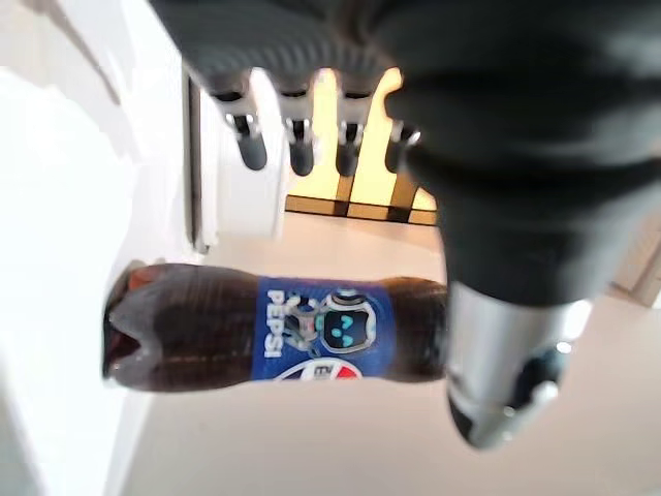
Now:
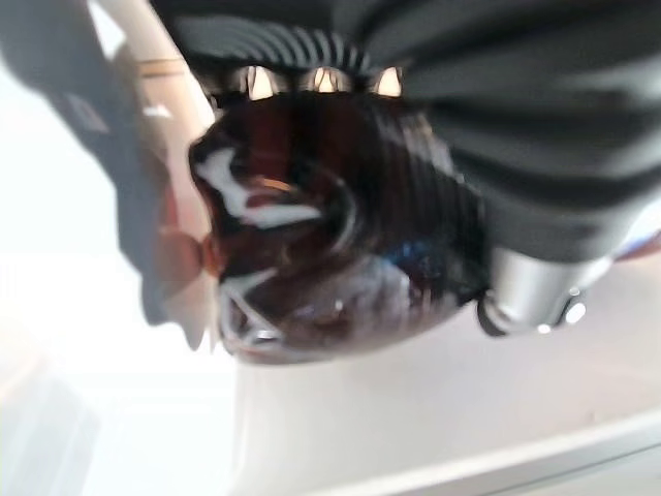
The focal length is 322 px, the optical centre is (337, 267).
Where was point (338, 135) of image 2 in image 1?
[199, 362]
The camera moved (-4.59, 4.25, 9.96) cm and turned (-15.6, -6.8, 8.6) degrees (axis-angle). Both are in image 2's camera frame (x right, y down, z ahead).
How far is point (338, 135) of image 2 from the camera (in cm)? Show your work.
In image 1: (199, 362)
Lens distortion: small
With the camera's turn undone = (199, 362) rotated by (15.6, 6.8, -8.6) degrees = (255, 285)
Parallax in y = 285 − 135 = 150 px
Pixels from centre = 285 − 267 = 18 px
Depth = (focal length × move down − pixels from centre × move ahead) / parallax = (322 × 4.25 − 18 × 9.96) / 150 = (1368.5 − 179.28) / 150 = 1189.22 / 150 = 7.9 cm
